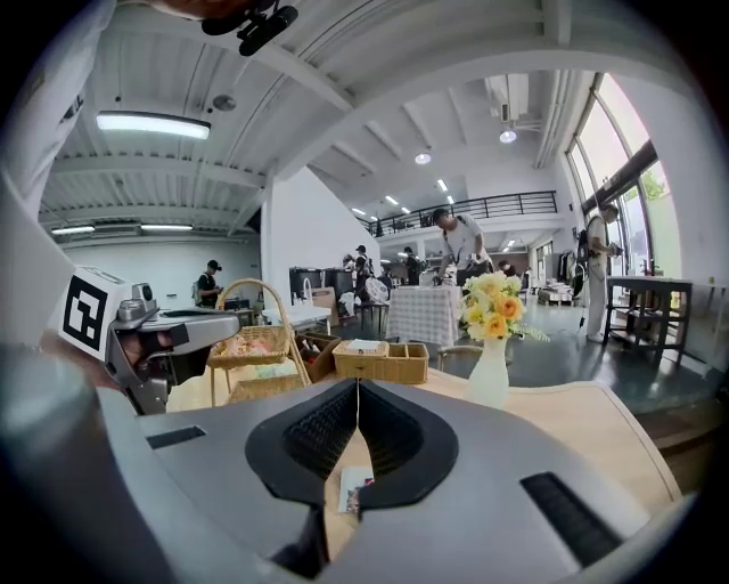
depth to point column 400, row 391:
3.4 inches
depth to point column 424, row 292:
62.4 inches
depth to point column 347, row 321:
124.5 inches
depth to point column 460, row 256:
71.5 inches
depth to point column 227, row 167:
69.6 inches
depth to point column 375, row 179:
213.0 inches
